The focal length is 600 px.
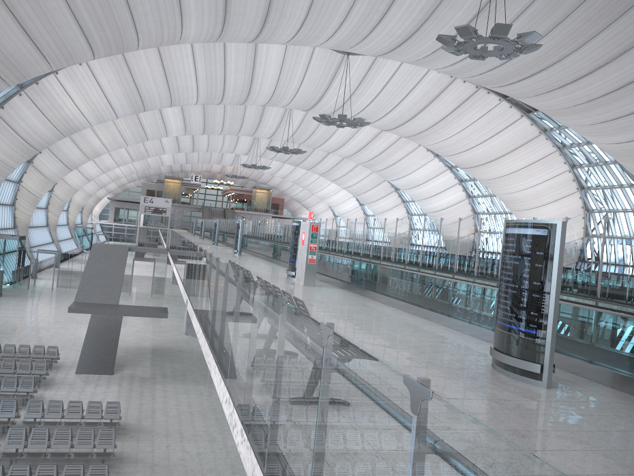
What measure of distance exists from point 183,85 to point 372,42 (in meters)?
17.2

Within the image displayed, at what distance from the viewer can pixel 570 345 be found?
8.08 metres

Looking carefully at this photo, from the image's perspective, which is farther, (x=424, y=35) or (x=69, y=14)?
(x=424, y=35)

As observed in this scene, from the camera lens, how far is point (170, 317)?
1597 inches

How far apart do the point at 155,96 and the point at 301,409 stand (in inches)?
1754

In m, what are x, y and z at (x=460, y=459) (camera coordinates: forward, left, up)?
(1.48, -0.35, -0.54)

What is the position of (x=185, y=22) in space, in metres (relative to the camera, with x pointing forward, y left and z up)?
(27.82, 6.09, 9.95)

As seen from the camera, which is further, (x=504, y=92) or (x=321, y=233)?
(x=504, y=92)

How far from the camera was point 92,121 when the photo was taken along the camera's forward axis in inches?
1770

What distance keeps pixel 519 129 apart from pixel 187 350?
103 feet

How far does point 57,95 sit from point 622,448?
4204cm

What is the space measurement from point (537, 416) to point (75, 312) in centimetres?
2021

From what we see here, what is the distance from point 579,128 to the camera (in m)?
38.0

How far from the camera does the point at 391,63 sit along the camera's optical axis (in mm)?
43063

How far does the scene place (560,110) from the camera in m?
36.6

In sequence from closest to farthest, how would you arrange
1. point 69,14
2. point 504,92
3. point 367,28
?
point 69,14, point 367,28, point 504,92

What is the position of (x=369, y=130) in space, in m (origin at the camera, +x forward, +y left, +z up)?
(63.69, -5.51, 11.39)

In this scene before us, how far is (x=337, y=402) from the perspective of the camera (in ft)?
7.97

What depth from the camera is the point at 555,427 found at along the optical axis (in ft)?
17.3

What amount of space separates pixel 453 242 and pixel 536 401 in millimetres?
8718

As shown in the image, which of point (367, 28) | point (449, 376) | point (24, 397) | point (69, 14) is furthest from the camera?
point (367, 28)

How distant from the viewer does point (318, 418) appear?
267cm

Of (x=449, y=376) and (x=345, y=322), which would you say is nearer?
(x=449, y=376)
